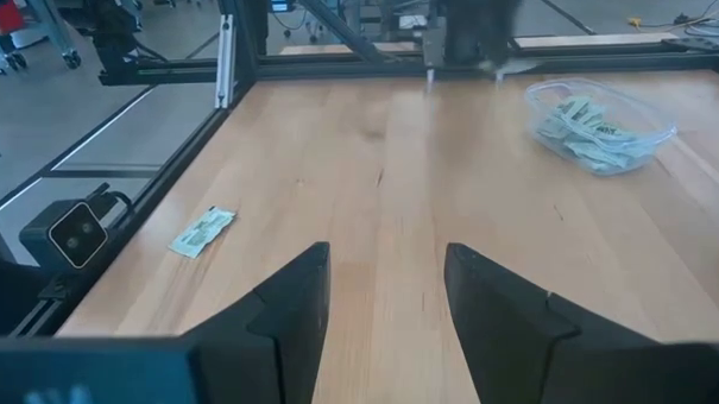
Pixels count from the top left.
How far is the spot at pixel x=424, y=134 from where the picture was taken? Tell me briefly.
Looking through the camera, the spot at pixel x=424, y=134 is about 48.2 cm away.

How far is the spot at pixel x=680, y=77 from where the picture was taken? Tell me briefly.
Looking through the camera, the spot at pixel x=680, y=77 is about 57.3 cm away.

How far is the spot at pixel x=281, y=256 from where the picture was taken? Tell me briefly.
Looking through the camera, the spot at pixel x=281, y=256 is about 33.0 cm away.

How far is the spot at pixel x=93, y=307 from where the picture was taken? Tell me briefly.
Looking through the camera, the spot at pixel x=93, y=307 is about 29.8 cm away.

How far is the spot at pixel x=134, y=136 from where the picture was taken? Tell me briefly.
Looking through the camera, the spot at pixel x=134, y=136 is about 245.8 cm away.

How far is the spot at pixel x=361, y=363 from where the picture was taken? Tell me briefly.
Looking through the camera, the spot at pixel x=361, y=363 is about 25.0 cm away.

